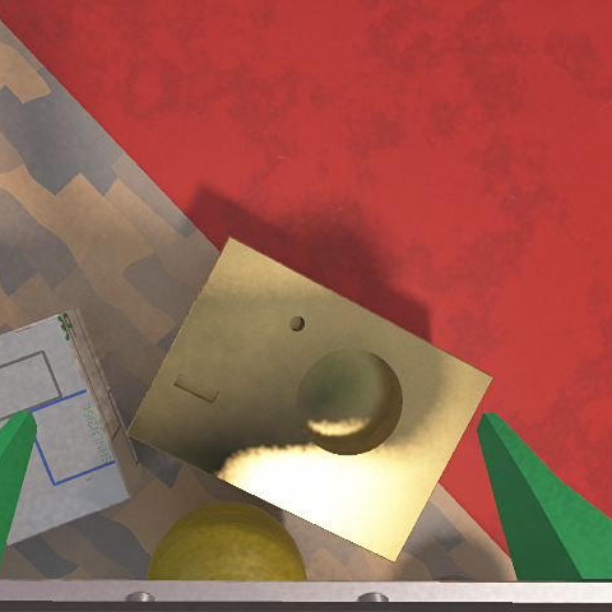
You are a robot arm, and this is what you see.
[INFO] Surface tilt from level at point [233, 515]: 82 degrees
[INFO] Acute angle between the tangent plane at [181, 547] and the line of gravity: 24 degrees
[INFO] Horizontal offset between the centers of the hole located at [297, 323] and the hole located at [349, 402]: 0.030 m
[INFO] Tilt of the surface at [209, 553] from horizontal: 50 degrees
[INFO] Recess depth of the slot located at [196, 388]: 0.003 m
